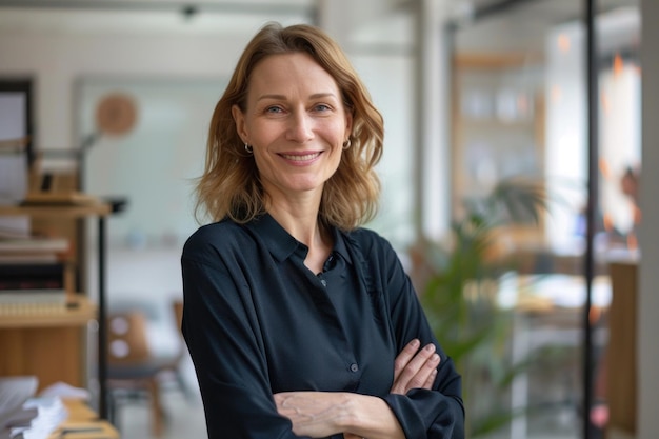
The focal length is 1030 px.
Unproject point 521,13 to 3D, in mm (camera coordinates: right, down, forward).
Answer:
(969, -1041, 5199)

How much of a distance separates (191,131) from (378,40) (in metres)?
2.39

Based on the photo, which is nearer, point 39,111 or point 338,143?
point 338,143

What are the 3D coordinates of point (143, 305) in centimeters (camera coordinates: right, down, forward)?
(-144, 67, 796)

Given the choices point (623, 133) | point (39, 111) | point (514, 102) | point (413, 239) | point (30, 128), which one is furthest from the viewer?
point (39, 111)

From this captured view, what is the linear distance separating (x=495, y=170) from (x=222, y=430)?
424 centimetres

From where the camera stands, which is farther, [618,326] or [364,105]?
[618,326]

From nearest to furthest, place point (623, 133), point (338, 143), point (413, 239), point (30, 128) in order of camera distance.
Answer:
point (338, 143), point (30, 128), point (623, 133), point (413, 239)

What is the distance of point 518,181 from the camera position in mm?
5176

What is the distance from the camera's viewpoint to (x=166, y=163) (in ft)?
26.6

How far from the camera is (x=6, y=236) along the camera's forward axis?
332 cm

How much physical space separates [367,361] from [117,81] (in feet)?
22.0

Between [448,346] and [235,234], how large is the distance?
2.20m

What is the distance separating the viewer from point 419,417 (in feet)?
5.74

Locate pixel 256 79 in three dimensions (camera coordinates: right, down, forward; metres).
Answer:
(-0.12, -0.24, 1.73)

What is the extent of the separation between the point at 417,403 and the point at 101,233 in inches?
65.4

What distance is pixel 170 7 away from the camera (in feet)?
24.0

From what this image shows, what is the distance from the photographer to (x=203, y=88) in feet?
27.1

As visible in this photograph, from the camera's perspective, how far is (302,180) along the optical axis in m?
1.71

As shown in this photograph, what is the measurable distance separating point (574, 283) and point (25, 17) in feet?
15.3

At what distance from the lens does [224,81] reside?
8.30m

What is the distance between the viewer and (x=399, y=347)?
1.90 meters

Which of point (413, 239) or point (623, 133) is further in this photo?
point (413, 239)
